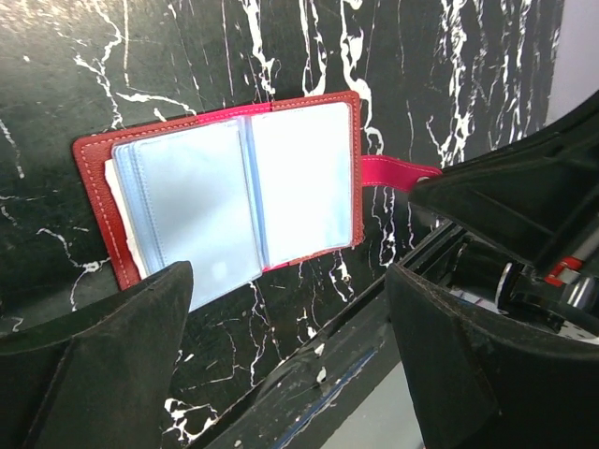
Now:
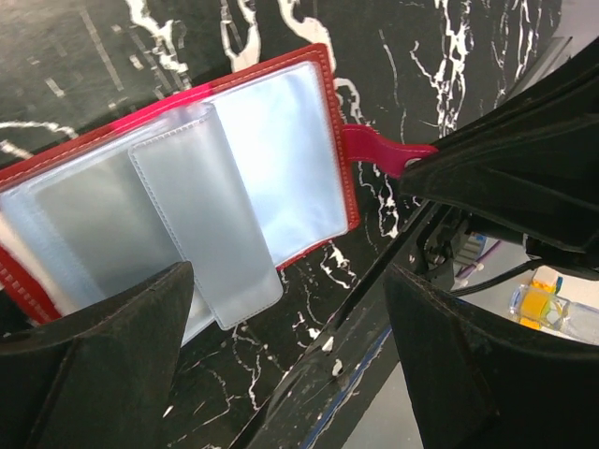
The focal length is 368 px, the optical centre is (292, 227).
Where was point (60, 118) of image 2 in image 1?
[191, 103]
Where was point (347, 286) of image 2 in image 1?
[345, 300]
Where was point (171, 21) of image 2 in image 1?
[274, 59]
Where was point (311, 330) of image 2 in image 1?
[309, 329]
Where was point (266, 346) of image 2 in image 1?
[273, 329]
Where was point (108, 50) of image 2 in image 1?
[232, 68]
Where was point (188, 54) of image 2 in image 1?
[278, 83]
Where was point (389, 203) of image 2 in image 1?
[390, 238]
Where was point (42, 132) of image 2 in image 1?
[180, 109]
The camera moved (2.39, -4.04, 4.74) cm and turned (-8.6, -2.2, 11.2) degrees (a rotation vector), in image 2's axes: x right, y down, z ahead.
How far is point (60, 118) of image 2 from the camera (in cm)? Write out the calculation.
Same point in image 1: (191, 103)
Lens distortion: small
Corrected for the turn = (191, 103) rotated by (8.6, 2.2, -11.2) degrees = (172, 62)
Disparity in x = 172 − 60 = 112 px
Pixels from centre = 172 − 292 = -120 px
Depth = (focal length × move right − pixels from centre × move ahead) / disparity = (368 × 2.39 − (-120) × 4.74) / 112 = (879.52 − (-568.8)) / 112 = 1448.32 / 112 = 12.9 cm
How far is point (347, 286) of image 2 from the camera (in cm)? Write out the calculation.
Same point in image 1: (345, 300)
Lens distortion: small
Corrected for the turn = (345, 300) rotated by (8.6, 2.2, -11.2) degrees = (366, 232)
Disparity in y = 232 − 286 = -54 px
Pixels from centre = 232 − 227 = 5 px
Depth = (focal length × move down − pixels from centre × move ahead) / disparity = (368 × (-4.04) − 5 × 4.74) / (-54) = (-1486.72 − 23.7) / (-54) = -1510.42 / (-54) = 28.0 cm
